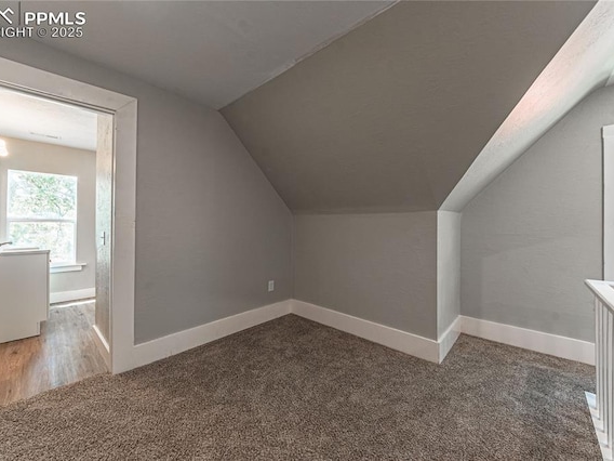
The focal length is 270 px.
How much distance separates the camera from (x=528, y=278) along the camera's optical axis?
2541mm

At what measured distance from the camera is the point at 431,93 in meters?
1.59

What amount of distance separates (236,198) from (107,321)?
1.53 metres

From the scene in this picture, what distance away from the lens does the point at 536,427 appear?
1.53 meters

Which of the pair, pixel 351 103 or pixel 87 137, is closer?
pixel 351 103

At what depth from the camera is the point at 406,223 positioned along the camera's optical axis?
7.95 feet

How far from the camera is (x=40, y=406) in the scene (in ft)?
5.07

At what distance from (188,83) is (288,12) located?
1.09 m

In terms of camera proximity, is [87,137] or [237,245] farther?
[87,137]

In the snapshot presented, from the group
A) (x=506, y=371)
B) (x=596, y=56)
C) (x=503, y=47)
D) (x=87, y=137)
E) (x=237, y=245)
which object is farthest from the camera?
(x=87, y=137)

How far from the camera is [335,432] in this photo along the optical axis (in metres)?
1.43

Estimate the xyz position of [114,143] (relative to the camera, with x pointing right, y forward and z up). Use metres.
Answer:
(-1.43, 1.90, 0.64)

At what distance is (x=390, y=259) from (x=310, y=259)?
3.31 feet

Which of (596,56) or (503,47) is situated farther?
(596,56)

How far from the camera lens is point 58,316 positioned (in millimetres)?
3097

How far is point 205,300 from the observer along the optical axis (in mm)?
2470

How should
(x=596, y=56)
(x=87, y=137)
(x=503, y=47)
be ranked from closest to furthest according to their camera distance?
(x=503, y=47) → (x=596, y=56) → (x=87, y=137)

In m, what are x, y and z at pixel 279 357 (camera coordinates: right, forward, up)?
(-0.24, 2.21, -1.06)

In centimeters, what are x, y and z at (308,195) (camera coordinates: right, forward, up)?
(1, 292, 39)

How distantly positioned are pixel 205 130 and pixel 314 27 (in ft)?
4.56

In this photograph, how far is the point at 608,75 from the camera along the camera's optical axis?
82.3 inches

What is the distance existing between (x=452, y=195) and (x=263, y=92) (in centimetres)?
172

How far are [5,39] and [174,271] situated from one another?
176 cm
